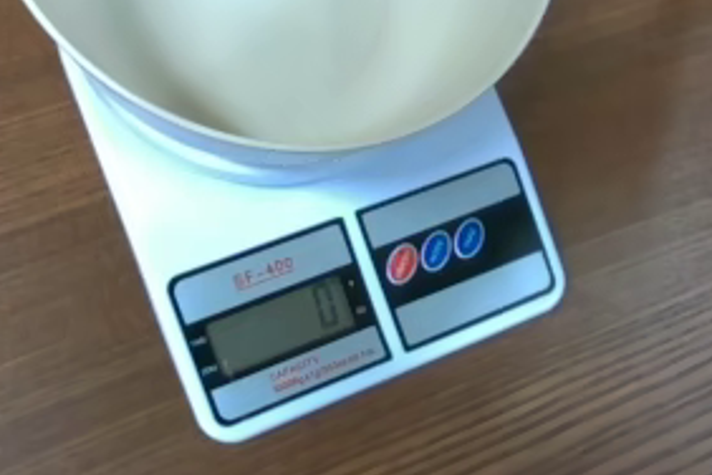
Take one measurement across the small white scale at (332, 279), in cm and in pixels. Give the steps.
True size ≈ 15.0 cm
Edges: (137, 256), (508, 119)
Size in pixels = √((508 - 137)² + (256 - 119)²) = 395 px
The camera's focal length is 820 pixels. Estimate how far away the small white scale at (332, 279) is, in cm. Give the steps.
Distance from the camera = focal length · true size / size in pixels = 820 · 15.0 / 395 = 31.1 cm
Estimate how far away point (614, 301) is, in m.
0.341
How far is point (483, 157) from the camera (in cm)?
31.5
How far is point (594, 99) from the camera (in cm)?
35.5
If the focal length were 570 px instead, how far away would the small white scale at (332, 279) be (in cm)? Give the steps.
Distance from the camera = focal length · true size / size in pixels = 570 · 15.0 / 395 = 21.6 cm
